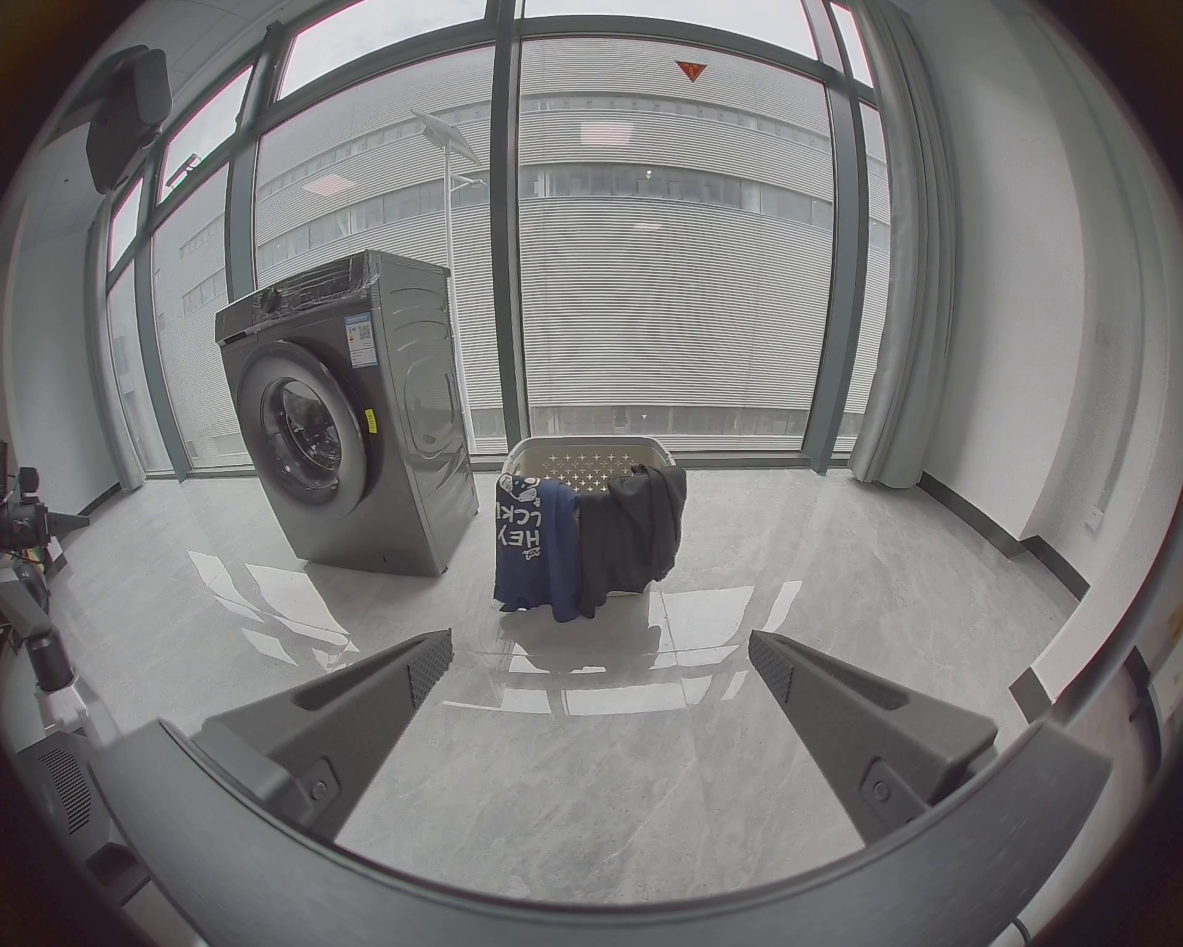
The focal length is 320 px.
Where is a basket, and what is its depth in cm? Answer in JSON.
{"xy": [581, 462], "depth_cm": 88.8}
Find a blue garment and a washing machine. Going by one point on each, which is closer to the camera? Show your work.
Blue garment: pixel (536, 511), depth ~ 63.4 cm
Washing machine: pixel (339, 360), depth ~ 55.7 cm
Comparison: 55.7 < 63.4
Closer: washing machine
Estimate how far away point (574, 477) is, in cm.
90.9
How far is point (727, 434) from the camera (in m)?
1.518
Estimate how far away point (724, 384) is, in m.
1.403
